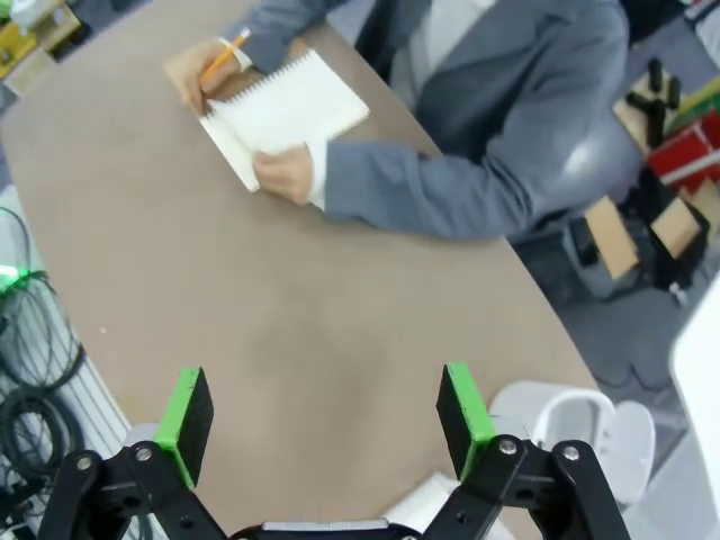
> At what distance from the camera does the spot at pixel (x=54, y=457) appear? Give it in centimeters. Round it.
~56 cm
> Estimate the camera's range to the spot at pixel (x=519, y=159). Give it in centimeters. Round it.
~48 cm
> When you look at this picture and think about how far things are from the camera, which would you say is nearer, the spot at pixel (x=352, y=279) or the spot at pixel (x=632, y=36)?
the spot at pixel (x=352, y=279)
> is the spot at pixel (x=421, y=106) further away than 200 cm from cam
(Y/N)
N
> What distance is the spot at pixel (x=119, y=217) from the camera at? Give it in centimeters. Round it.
~51 cm
